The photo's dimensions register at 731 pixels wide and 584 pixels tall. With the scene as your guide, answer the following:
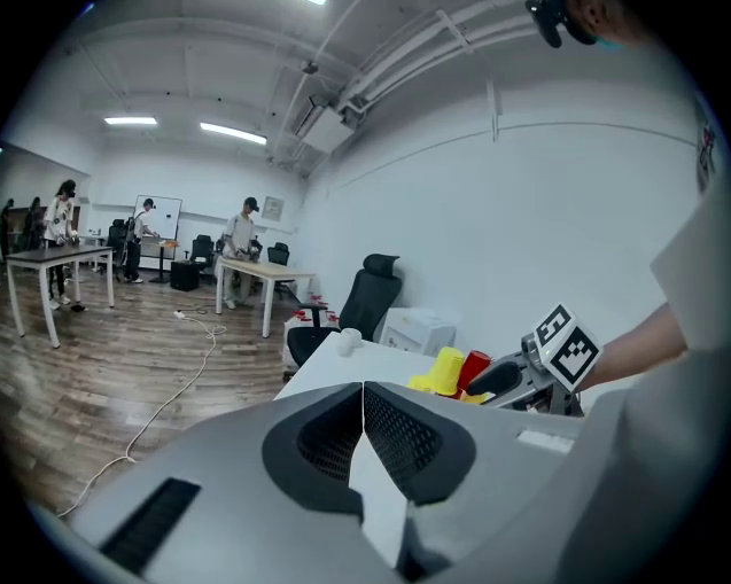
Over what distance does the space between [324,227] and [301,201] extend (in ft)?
7.296

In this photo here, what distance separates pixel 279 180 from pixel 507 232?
4791 mm

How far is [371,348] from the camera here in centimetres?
60.2

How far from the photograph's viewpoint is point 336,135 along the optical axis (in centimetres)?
204.7

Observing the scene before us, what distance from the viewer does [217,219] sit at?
311.8 centimetres

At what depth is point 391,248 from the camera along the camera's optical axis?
145.0cm

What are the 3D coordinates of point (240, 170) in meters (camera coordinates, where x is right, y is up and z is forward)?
(-2.917, 2.871, 3.074)

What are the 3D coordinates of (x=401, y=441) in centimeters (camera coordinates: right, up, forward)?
(1.7, -7.2, 6.7)

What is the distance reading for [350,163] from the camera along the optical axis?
2276mm

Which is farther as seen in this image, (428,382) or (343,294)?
(343,294)

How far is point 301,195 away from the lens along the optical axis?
13.409 ft

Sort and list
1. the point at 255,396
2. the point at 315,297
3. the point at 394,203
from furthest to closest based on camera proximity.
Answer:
1. the point at 315,297
2. the point at 394,203
3. the point at 255,396

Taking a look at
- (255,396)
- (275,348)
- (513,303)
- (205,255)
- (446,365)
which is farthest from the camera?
(205,255)

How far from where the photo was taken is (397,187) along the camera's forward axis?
1.455 metres

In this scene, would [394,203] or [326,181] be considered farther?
[326,181]

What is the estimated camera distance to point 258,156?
10.414 feet

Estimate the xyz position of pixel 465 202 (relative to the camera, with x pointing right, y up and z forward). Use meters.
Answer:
(0.636, 0.575, 0.957)

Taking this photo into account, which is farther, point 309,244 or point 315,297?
point 309,244

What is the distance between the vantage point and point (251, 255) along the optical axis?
2283 millimetres

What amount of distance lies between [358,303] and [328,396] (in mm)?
1270

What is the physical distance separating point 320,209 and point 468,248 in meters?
2.766

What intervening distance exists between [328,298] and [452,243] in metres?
1.685

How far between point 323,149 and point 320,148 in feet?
0.143
